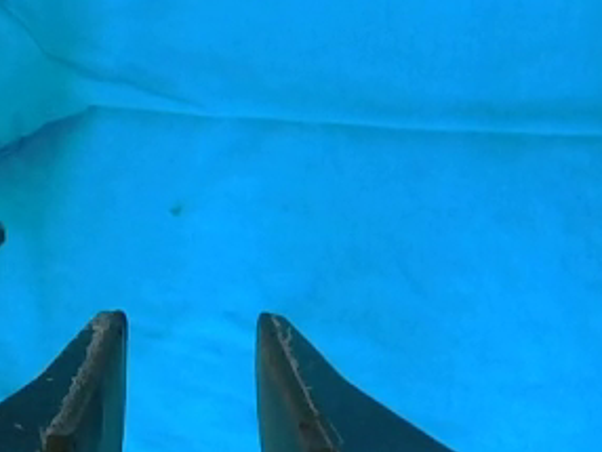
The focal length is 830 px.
Query: Could you estimate how much farther the spot at <24, 89> is from the camera than the spot at <600, 411>? Use a full sentence.
Result: The camera's distance to the spot at <24, 89> is greater than its distance to the spot at <600, 411> by 13.2 centimeters.
Query: Does the spot at <596, 305> fall at a range of less than 44 centimeters from the camera?
Result: yes
Query: From the camera, how far is the spot at <358, 78>? Use a full sentence.
Result: The distance from the camera to the spot at <358, 78> is 31.5 centimeters.
Query: Depth check: is the spot at <474, 57> in front of the spot at <177, 40> from the camera's point of view?
Result: yes
Query: Where along the depth axis is the spot at <403, 436>, counting from the camera? Use a full sentence.
Result: The spot at <403, 436> lies at roughly 9.2 centimeters from the camera.
Query: How far is the spot at <596, 305> from the spot at <474, 57>? Use a full sentence.
Result: distance from the spot at <596, 305> to the spot at <474, 57> is roughly 9.2 centimeters
